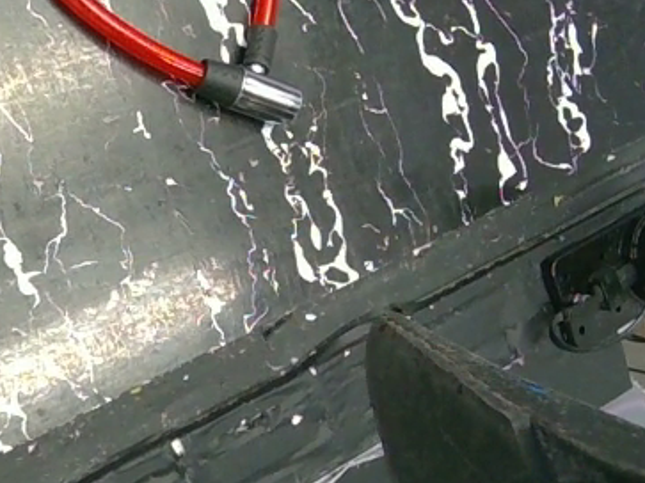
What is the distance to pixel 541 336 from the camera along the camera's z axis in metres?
0.578

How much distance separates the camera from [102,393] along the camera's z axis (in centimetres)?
39.2

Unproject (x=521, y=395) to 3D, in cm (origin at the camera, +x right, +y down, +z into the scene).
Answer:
(2.5, 2.0, 10.7)

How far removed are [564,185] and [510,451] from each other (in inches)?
20.67

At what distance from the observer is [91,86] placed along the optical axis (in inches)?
15.54

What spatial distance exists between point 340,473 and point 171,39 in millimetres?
274

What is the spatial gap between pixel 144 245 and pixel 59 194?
0.055 m

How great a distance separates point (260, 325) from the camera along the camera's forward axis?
450 mm

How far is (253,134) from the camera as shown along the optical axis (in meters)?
0.451

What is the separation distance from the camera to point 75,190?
0.387 m

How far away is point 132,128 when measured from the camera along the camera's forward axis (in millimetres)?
408

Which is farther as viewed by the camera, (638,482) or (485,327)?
(485,327)

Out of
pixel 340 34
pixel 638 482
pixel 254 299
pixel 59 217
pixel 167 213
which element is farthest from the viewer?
pixel 340 34

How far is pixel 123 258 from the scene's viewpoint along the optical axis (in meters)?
0.402

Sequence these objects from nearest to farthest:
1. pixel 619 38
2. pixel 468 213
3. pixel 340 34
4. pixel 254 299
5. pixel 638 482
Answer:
1. pixel 638 482
2. pixel 254 299
3. pixel 340 34
4. pixel 468 213
5. pixel 619 38

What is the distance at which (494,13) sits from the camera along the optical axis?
1.860 ft

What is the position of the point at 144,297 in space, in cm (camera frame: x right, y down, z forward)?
(-9.6, 3.0, 40.8)

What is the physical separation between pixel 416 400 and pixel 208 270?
31.3 centimetres

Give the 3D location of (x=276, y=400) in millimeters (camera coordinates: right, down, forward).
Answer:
(-29, 93, 457)

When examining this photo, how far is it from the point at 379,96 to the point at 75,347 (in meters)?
0.250

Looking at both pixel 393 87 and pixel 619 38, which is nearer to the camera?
pixel 393 87

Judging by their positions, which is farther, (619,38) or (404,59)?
(619,38)

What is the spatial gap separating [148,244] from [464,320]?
234mm
